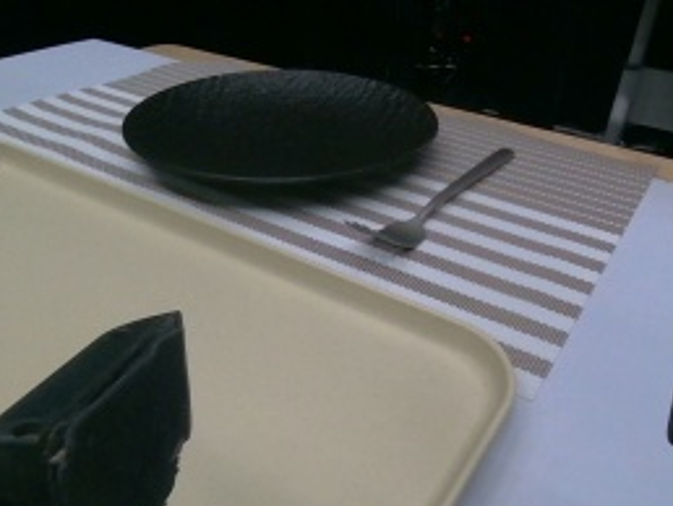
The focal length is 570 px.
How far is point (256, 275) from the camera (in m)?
0.270
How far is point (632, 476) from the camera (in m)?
0.192
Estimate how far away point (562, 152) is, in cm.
41.4
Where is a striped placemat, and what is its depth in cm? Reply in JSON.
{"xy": [504, 267], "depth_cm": 29.0}
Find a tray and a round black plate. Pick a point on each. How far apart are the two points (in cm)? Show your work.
Tray: at (356, 389), depth ≈ 21.5 cm
Round black plate: at (285, 123), depth ≈ 41.1 cm
Offset across the image ≈ 17.5 cm
Depth offset = 41.1 - 21.5 = 19.6 cm
Straight-line distance = sqrt(offset across the image^2 + depth offset^2) = sqrt(17.5^2 + 19.6^2) = 26.3 cm
